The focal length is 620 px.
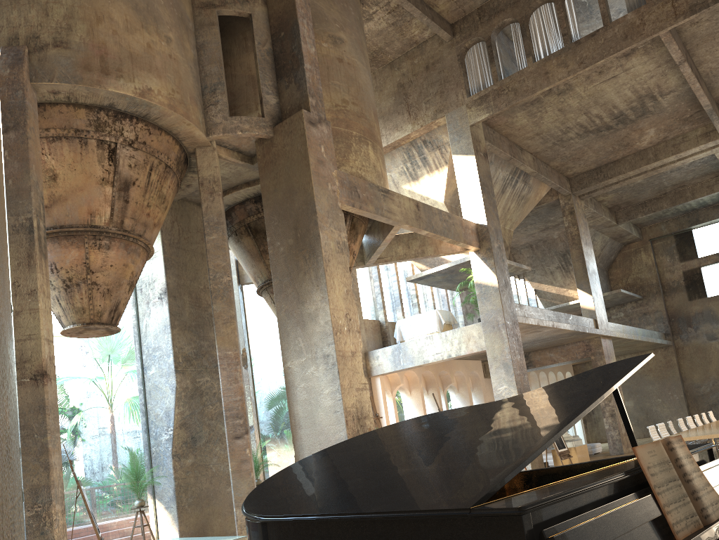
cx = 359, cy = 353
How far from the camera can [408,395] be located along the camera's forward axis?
19130 millimetres

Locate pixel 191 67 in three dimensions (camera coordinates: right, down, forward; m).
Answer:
(-2.51, -4.25, 9.20)

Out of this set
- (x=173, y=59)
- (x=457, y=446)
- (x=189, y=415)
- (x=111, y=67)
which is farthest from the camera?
(x=189, y=415)

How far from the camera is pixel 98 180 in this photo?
8.42m

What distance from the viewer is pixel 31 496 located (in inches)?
262

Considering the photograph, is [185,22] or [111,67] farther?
[185,22]

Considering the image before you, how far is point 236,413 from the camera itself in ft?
29.5

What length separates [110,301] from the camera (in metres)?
8.94

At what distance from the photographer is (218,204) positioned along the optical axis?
9475 mm

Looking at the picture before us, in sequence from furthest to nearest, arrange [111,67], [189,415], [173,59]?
[189,415] → [173,59] → [111,67]

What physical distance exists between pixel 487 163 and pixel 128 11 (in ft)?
31.7

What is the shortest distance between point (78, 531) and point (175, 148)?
3391 centimetres

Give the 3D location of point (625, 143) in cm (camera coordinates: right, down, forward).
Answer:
(814, -642, 1891)

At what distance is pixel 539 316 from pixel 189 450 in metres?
10.2

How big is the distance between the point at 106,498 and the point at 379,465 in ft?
135

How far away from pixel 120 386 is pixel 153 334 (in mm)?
37823

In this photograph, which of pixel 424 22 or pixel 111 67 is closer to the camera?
pixel 111 67

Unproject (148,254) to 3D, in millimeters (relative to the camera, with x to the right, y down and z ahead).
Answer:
(-3294, -1538, 9634)

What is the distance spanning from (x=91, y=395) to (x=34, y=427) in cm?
4012

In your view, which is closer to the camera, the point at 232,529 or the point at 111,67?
the point at 111,67

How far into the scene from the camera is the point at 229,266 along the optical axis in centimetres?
944

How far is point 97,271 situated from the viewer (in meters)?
8.70

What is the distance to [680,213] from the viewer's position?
87.8 ft
